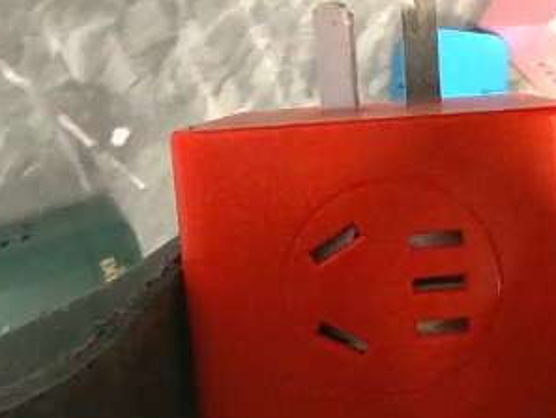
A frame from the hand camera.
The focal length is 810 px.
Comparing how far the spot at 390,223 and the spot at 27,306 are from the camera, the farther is the spot at 27,306.
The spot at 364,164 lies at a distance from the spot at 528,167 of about 2 centimetres.
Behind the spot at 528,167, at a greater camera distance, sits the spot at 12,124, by 19 centimetres.
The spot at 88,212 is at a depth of 29 centimetres.
